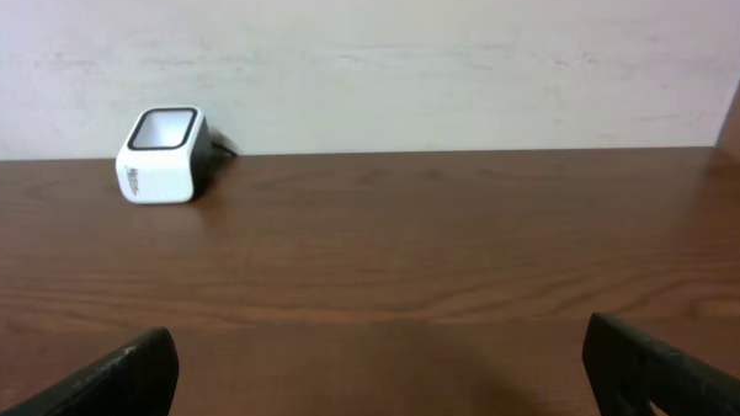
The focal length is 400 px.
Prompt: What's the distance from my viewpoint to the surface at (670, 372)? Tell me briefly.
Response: In camera coordinates, the surface at (670, 372) has a depth of 6.8 centimeters.

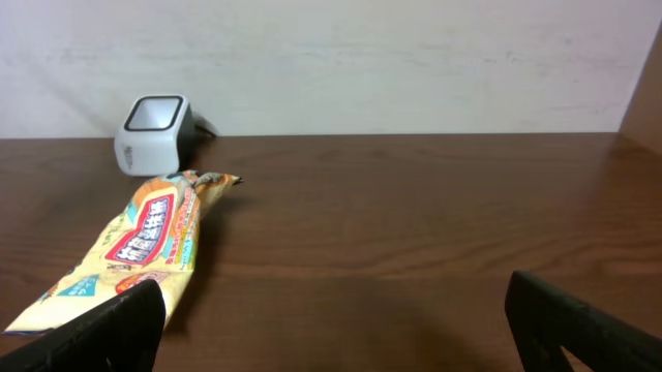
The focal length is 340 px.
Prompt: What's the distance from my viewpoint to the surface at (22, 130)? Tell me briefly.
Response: In camera coordinates, the surface at (22, 130) has a depth of 60.3 centimeters.

